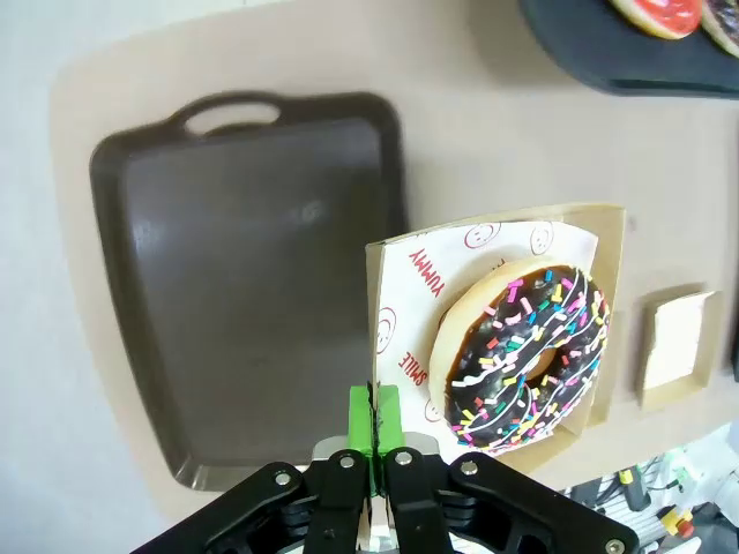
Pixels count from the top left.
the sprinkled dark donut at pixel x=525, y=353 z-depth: 16 cm.
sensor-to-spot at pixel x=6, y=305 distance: 37 cm.
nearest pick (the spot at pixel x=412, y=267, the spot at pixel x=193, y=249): The spot at pixel x=412, y=267.
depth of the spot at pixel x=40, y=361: 39 cm.
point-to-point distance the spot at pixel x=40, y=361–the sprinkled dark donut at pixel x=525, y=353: 52 cm.
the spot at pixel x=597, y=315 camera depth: 17 cm.
